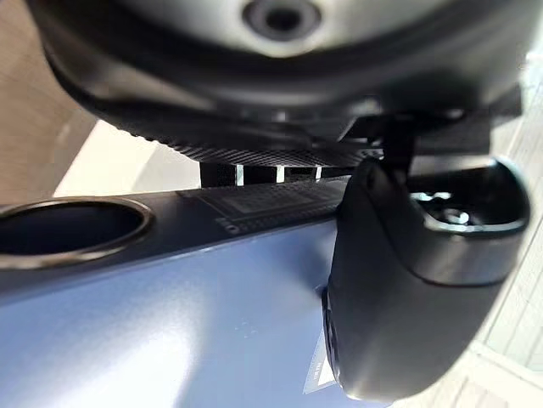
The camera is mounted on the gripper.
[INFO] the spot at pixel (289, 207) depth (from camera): 7.5 cm.
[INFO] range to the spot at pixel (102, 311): 5.2 cm.
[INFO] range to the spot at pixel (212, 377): 7.9 cm.
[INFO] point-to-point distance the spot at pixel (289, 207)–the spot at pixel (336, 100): 3.5 cm.
